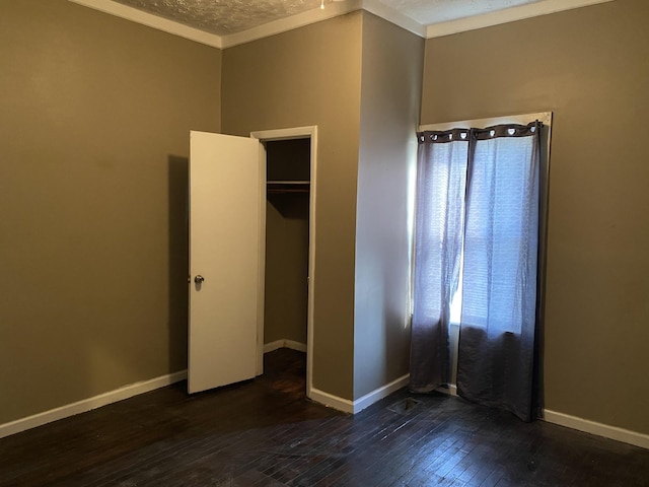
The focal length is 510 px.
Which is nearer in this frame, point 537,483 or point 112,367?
point 537,483

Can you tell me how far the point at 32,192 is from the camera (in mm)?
3166

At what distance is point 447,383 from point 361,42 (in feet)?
8.48

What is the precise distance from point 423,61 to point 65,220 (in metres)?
2.84

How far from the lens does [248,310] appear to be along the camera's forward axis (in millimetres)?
4039

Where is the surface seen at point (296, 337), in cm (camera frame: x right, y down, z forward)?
(-27, 92, 498)

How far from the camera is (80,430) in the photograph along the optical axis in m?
3.21

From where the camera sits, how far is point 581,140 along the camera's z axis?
128 inches

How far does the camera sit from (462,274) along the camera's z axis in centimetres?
373

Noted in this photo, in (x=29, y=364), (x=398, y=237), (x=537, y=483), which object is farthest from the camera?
(x=398, y=237)

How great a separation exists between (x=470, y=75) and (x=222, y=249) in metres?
2.24

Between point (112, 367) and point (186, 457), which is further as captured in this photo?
point (112, 367)

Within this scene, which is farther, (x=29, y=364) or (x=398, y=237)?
(x=398, y=237)

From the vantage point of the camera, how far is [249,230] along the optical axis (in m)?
3.98

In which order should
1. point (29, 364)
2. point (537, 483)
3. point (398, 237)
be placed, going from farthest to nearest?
point (398, 237)
point (29, 364)
point (537, 483)

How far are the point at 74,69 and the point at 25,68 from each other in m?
0.30

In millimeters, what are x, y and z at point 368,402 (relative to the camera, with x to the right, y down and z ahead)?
(320, 1150, 3668)

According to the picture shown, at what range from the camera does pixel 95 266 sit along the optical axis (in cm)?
352

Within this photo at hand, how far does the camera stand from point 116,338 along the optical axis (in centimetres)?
367

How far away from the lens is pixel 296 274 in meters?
4.95

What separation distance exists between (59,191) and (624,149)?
11.7 feet

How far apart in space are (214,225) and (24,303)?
132 centimetres

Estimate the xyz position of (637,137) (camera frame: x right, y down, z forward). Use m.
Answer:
(1.89, -0.64, 3.06)
